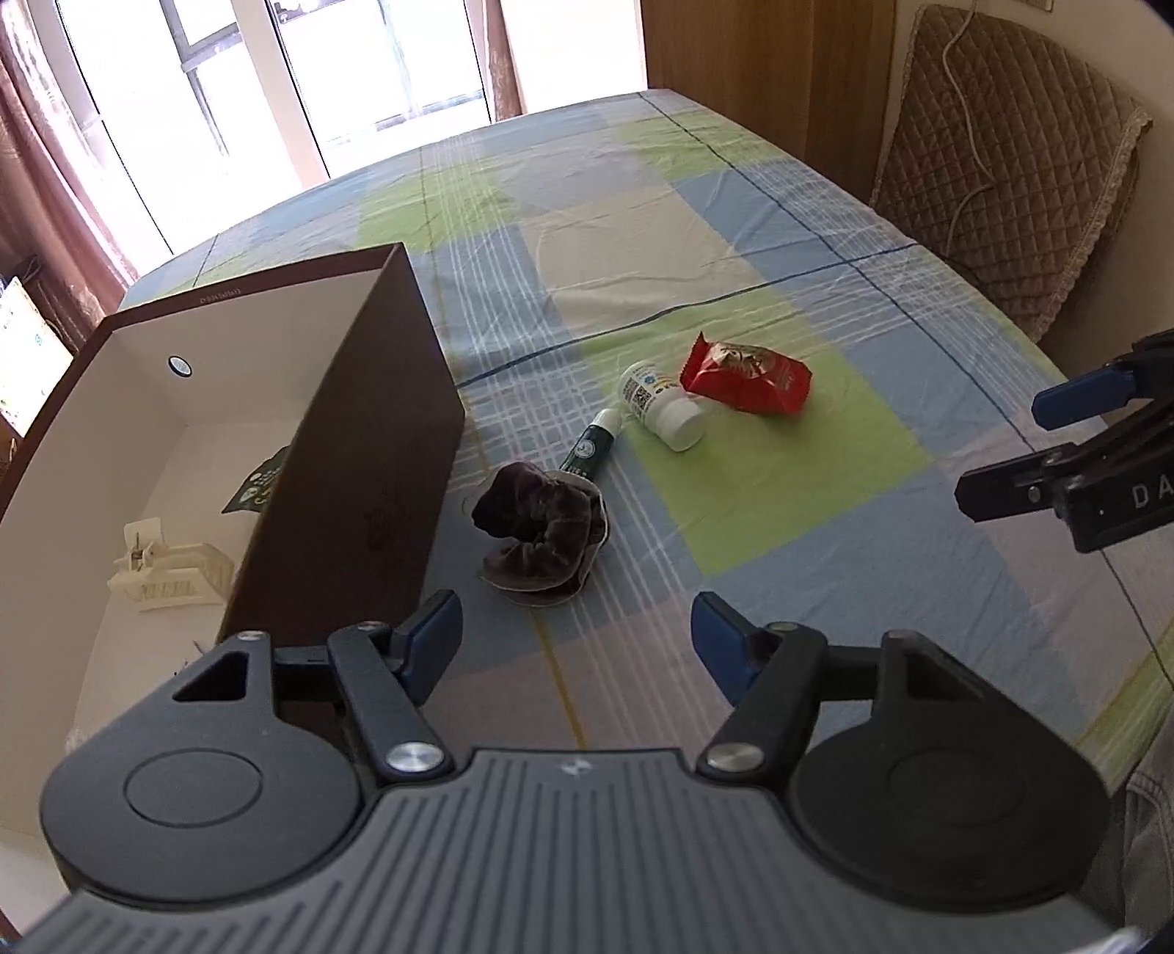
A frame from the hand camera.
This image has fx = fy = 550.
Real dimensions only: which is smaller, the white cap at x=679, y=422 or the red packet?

The white cap

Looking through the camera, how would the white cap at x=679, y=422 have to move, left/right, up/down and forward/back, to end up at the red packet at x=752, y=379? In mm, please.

Right: 43 millimetres, up: 24 millimetres, forward: 10 millimetres

